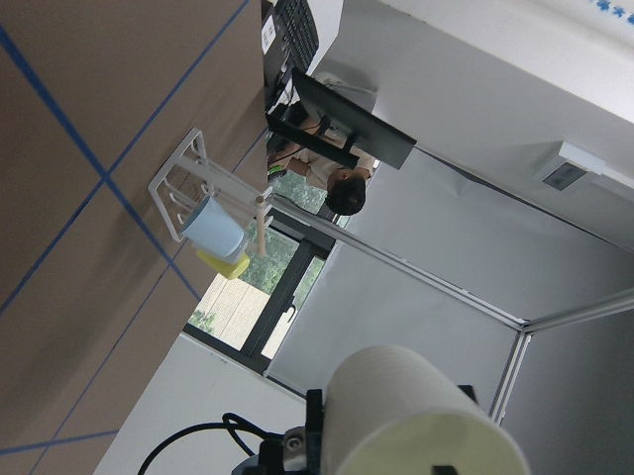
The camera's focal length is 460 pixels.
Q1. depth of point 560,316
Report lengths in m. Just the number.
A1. 1.21

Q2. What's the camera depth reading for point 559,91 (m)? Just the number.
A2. 2.15

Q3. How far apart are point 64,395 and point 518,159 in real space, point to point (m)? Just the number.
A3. 2.57

